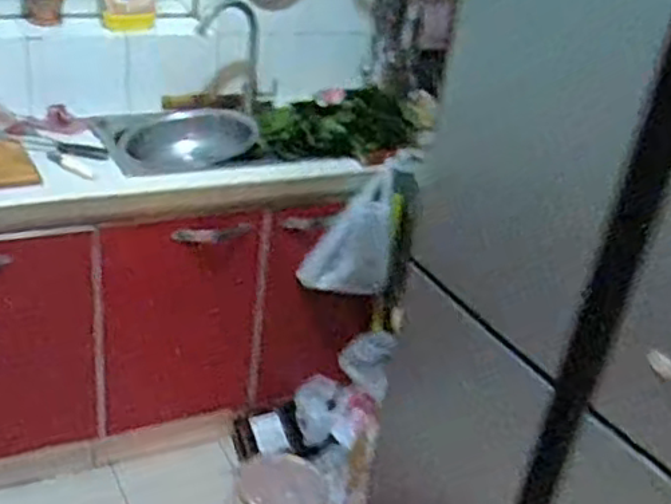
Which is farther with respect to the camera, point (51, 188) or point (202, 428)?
point (202, 428)

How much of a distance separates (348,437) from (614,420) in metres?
0.998

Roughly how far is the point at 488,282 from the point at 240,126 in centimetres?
76.0

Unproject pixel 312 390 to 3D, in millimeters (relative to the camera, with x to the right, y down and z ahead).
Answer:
(-55, 334, 1919)

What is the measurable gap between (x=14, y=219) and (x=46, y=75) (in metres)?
0.346

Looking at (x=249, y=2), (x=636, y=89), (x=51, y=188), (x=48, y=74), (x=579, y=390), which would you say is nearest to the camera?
(x=636, y=89)

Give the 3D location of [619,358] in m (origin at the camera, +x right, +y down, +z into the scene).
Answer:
(0.341, 0.129, 0.986)

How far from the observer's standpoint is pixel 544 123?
1.050 meters

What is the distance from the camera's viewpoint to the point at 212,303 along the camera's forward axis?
170.0 cm

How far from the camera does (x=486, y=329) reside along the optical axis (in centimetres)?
119.0

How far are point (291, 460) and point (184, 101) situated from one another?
32.46 inches

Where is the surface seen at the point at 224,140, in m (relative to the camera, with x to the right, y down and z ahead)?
(-0.239, -0.240, 1.722)

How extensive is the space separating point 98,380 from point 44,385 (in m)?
0.111

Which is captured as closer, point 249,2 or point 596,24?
point 596,24

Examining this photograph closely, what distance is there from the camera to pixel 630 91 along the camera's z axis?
914 millimetres

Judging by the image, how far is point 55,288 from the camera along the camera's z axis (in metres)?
1.551

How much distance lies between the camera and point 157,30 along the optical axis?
173.4 cm

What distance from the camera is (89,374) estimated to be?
164.4 centimetres

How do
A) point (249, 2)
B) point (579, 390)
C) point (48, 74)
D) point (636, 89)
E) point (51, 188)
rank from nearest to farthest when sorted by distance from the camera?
1. point (636, 89)
2. point (579, 390)
3. point (51, 188)
4. point (48, 74)
5. point (249, 2)

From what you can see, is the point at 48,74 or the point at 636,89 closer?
the point at 636,89

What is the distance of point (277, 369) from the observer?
1856mm

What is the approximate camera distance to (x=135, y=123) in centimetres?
174.5

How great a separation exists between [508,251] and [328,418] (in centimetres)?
94.0
